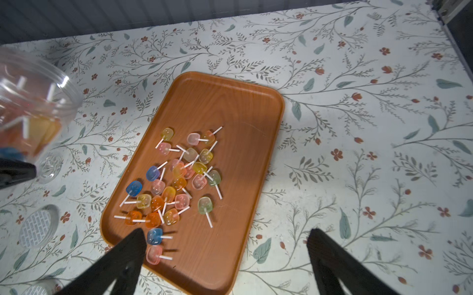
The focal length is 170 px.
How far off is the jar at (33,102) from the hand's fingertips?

17.6 cm.

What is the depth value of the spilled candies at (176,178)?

26.1 cm.

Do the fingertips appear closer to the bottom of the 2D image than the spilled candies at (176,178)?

Yes.

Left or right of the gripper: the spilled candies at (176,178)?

Left.

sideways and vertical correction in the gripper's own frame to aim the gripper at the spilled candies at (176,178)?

8.5 cm left and 7.3 cm down.

